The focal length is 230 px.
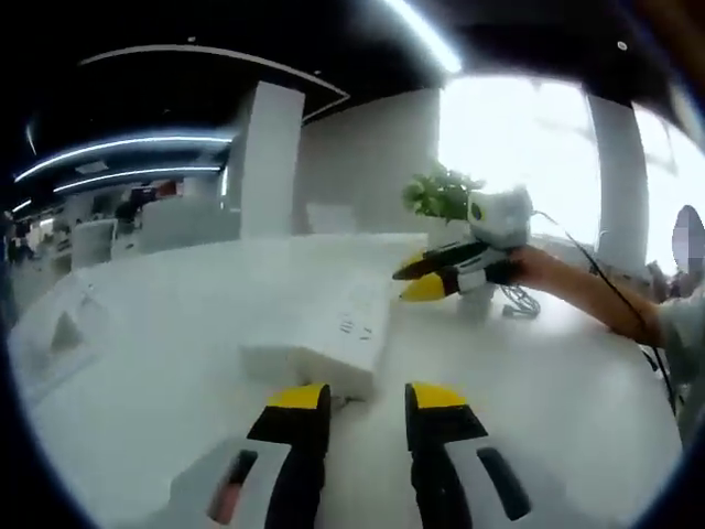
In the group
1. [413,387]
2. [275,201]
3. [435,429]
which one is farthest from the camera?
[275,201]

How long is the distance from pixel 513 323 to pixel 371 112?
299.9 cm

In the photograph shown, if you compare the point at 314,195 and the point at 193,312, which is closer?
the point at 193,312

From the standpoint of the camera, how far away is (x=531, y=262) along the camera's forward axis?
24.8cm

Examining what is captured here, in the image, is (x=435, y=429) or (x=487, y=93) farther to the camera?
(x=487, y=93)

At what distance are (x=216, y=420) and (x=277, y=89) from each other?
3111mm

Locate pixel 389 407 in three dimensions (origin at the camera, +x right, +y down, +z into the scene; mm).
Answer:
(16, 80, 125)

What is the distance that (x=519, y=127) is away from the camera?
1509 mm

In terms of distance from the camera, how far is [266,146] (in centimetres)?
215.6

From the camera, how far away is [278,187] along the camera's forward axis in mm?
2429

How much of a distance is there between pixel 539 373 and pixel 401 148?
2.64m

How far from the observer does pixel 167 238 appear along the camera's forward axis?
72.8 centimetres

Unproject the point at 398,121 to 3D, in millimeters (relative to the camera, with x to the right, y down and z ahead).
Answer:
(411, -1765, 2243)

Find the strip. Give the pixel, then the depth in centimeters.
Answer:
(331,331), 14.6 centimeters

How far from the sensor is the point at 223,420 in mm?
92

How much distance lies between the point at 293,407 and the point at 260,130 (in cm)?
279.9

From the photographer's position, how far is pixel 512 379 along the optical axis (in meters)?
0.14

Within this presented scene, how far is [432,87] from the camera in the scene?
189.3 centimetres
